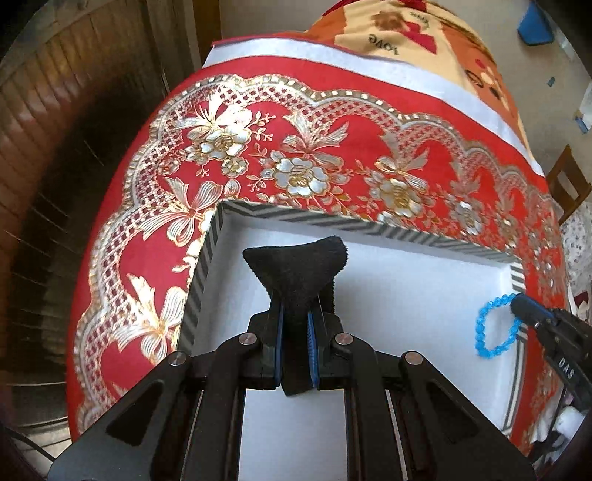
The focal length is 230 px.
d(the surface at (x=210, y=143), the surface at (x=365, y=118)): 18 cm
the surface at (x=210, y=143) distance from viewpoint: 22 cm
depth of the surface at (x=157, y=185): 20 cm
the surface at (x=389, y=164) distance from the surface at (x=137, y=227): 27 cm
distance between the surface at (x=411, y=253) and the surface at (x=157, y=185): 26 cm
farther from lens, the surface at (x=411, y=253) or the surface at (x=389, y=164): The surface at (x=389, y=164)
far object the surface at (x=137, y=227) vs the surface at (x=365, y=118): The surface at (x=365, y=118)
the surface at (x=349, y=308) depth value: 17 cm
